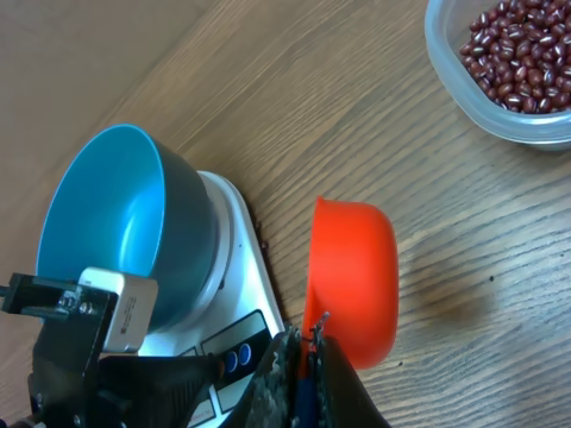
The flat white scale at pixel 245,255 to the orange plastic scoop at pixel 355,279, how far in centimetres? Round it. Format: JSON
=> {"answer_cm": 20}
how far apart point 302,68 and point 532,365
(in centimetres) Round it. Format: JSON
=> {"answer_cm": 29}
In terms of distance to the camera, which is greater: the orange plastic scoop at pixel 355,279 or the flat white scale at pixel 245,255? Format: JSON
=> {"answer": "flat white scale"}
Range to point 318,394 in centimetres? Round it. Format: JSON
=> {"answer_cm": 7}
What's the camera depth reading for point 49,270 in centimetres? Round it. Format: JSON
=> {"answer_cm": 34}
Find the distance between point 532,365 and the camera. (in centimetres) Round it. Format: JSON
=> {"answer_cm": 19}
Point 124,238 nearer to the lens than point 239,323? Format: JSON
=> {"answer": false}
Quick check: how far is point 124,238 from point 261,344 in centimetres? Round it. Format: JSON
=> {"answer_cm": 17}
